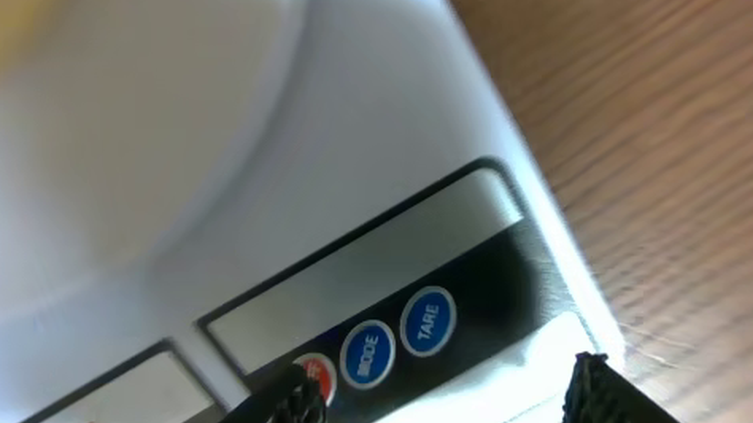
Q: How far must the end effector travel sideways and vertically to aim directly at the scale at pixel (378, 264)?
A: left 1.2 centimetres, up 1.7 centimetres
Q: How much further along its pointing direction must the tool tip go to reach the level of the scale at pixel (378, 264)?
A: 1.7 centimetres
